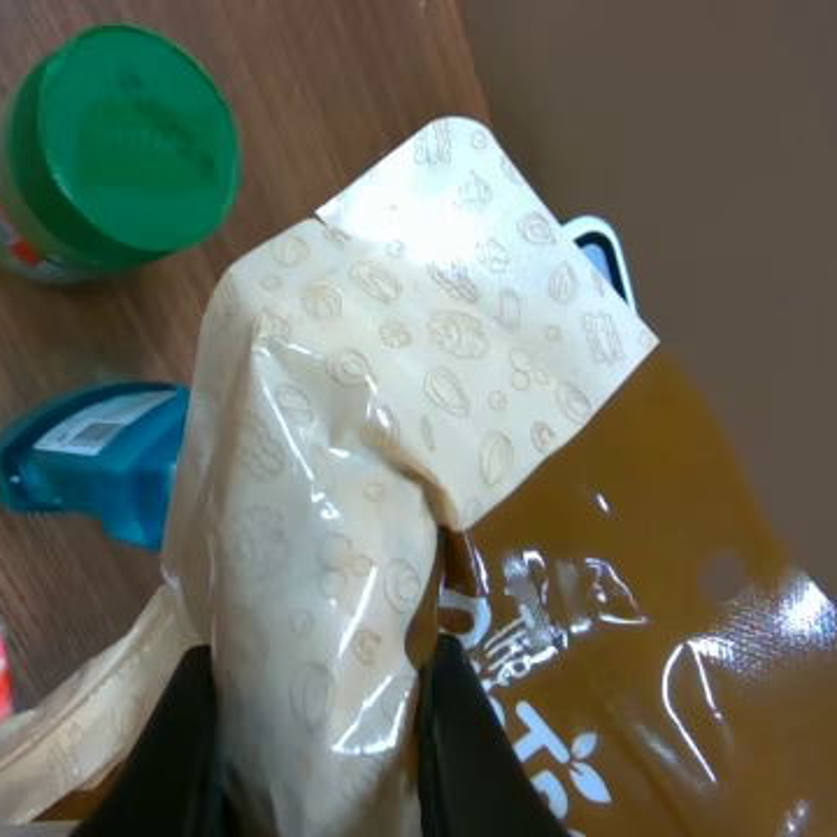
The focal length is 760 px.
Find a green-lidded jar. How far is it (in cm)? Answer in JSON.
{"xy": [101, 166], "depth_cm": 21.2}
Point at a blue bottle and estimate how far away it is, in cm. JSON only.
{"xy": [84, 456], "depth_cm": 20.5}
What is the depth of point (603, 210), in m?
0.47
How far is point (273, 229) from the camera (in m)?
0.36
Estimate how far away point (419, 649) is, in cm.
8.8
